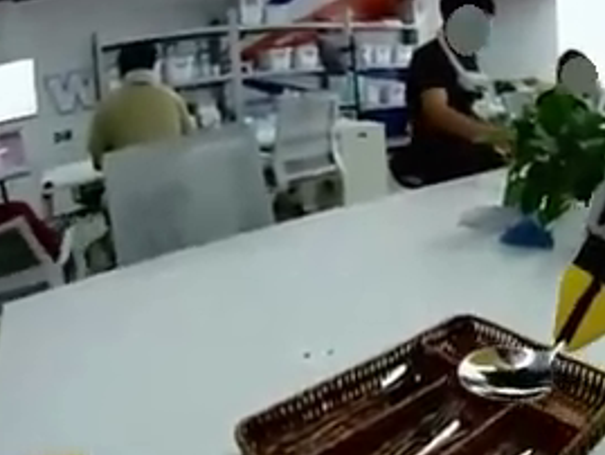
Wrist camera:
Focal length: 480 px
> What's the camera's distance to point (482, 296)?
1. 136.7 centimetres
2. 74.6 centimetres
2. 74.6 centimetres
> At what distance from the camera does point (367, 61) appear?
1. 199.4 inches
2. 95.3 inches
1. 199.4 inches
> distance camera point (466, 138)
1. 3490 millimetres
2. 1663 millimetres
2. 1663 millimetres
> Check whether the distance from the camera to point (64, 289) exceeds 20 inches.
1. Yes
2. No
1. Yes
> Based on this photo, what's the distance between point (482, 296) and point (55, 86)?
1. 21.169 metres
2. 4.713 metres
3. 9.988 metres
2. 4.713 metres
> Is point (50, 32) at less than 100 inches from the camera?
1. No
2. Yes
1. No
